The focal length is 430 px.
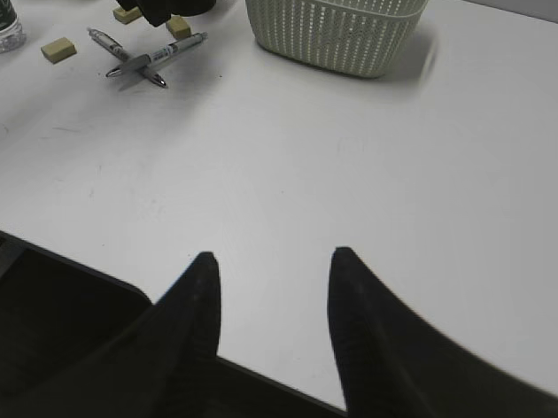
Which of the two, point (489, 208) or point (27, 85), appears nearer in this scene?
point (489, 208)

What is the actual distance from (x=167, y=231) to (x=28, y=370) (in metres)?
0.903

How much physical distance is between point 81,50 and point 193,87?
0.152 m

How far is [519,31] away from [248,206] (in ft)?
1.515

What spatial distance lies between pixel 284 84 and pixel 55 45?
10.85 inches

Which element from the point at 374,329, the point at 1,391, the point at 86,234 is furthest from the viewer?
the point at 1,391

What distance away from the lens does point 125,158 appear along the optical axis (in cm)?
43.6

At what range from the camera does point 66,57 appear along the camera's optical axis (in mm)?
519

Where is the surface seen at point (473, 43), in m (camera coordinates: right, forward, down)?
(0.255, 0.565, -0.217)

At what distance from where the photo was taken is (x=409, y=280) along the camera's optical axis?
1.221 ft

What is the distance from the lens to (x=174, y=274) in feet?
1.212

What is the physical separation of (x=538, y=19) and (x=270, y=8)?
398 mm

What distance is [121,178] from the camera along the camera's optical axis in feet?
1.387

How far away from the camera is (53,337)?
1100 mm

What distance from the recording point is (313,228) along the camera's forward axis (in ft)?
1.303

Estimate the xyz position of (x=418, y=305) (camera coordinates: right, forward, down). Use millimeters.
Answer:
(114, 361, 79)

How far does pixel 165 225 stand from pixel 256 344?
13.6 cm

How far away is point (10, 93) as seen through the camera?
1.582 feet

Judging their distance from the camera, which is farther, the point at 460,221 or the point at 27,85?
the point at 27,85

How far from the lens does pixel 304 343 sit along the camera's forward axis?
13.45 inches

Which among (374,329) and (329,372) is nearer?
(374,329)

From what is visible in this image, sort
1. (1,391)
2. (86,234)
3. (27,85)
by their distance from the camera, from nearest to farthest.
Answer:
(86,234), (27,85), (1,391)

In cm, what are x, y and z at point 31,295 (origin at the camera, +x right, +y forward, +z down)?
(-64.6, 115.7, 22.5)
